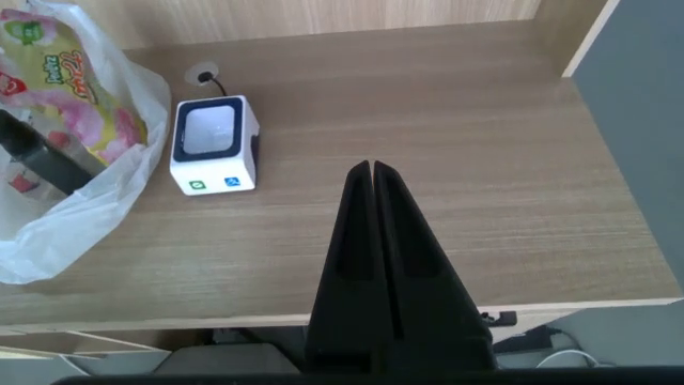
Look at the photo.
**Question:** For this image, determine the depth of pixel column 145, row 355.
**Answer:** 98.5 centimetres

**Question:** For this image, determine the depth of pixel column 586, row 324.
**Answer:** 101.5 centimetres

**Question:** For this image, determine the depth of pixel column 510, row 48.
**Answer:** 55.8 centimetres

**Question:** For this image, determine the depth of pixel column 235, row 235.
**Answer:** 41.8 centimetres

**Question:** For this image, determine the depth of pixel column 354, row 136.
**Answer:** 48.7 centimetres

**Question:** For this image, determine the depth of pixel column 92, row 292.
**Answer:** 38.8 centimetres

